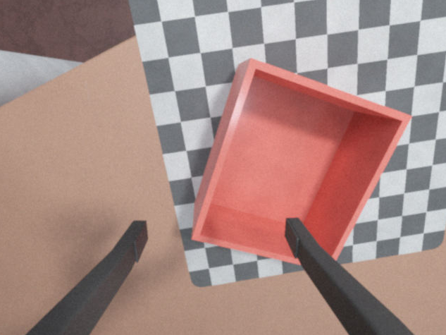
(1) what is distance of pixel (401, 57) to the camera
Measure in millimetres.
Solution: 316 mm
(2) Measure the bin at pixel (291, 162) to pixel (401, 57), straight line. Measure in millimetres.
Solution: 179 mm
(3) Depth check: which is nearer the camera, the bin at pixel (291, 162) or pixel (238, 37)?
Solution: pixel (238, 37)
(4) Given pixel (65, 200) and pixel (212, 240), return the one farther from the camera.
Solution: pixel (65, 200)
